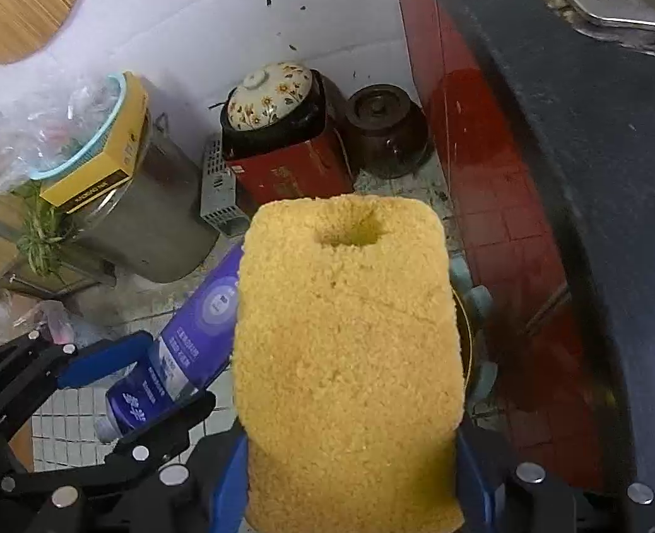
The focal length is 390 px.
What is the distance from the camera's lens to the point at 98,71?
0.665 m

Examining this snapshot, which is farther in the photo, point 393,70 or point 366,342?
point 393,70

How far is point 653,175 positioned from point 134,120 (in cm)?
92.8

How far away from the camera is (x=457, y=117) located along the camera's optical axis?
48.6 centimetres

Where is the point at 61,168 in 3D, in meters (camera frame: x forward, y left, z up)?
(0.672, 0.575, 0.226)

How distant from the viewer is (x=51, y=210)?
2.485ft

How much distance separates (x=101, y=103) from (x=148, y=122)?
0.151m

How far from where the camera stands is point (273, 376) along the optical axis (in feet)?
0.330

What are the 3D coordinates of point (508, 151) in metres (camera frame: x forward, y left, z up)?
(0.289, -0.149, 0.100)

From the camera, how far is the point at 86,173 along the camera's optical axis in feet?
2.318

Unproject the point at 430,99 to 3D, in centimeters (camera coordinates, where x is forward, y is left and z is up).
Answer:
(73.5, -20.7, 35.3)

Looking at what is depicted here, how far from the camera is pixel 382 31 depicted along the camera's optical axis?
2.698 ft

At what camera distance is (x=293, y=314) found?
10.6cm

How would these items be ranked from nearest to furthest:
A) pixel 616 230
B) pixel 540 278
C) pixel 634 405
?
pixel 634 405 < pixel 616 230 < pixel 540 278

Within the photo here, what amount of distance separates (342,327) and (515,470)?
0.057 metres

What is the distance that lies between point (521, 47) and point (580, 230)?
105 millimetres

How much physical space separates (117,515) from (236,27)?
962 mm

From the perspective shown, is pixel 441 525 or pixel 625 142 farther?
pixel 625 142

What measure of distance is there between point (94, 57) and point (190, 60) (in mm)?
262

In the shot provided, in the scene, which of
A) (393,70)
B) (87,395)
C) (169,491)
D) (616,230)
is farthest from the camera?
(87,395)

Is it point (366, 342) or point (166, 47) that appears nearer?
point (366, 342)

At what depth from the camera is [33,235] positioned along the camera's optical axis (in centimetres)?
72.8

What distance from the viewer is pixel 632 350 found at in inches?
3.76
